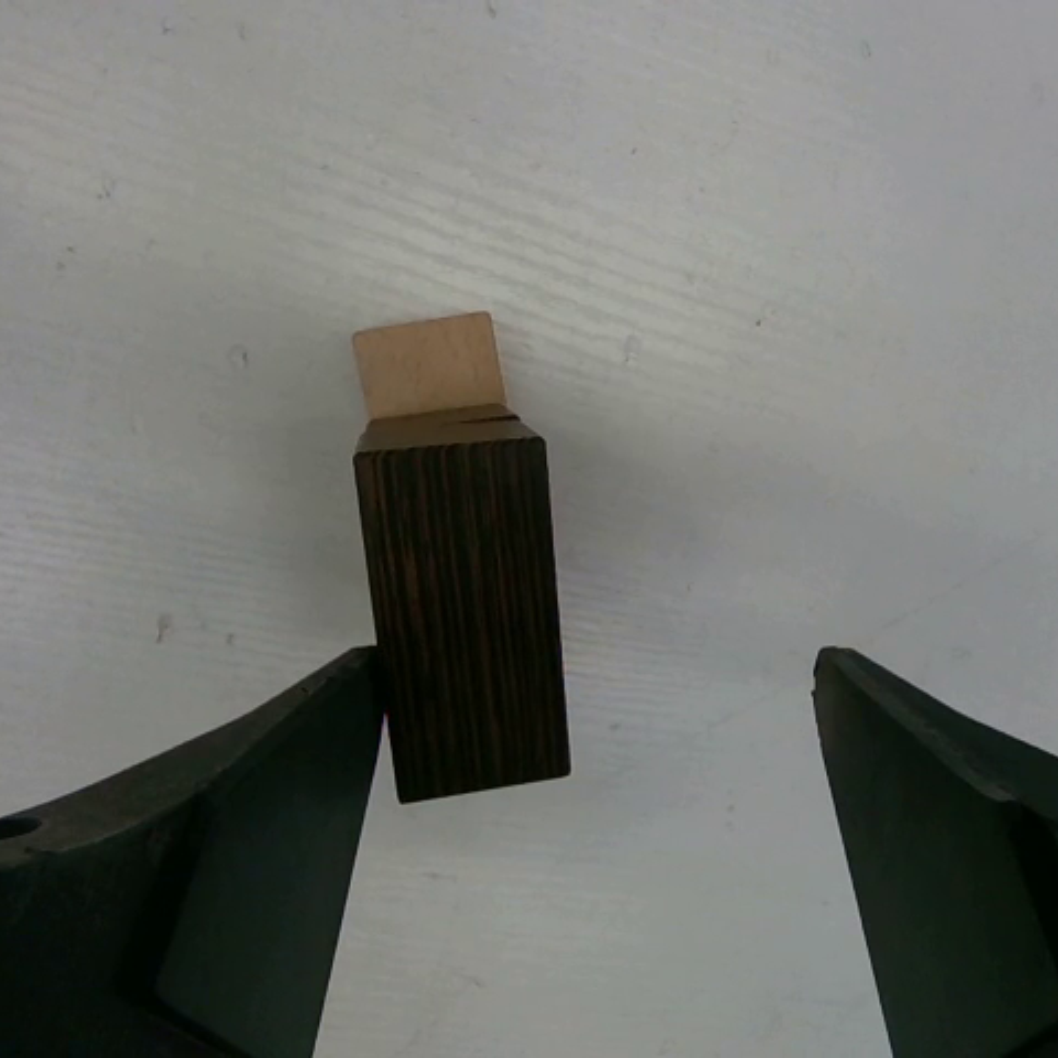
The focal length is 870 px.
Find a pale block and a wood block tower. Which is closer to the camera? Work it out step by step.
Pale block: at (426, 364), depth: about 18.4 cm
Wood block tower: at (470, 607), depth: about 13.8 cm
Depths: 13.8 < 18.4
Closer to the camera: wood block tower
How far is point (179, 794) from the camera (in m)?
0.084
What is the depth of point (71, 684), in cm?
19.6
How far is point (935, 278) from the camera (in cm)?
22.1
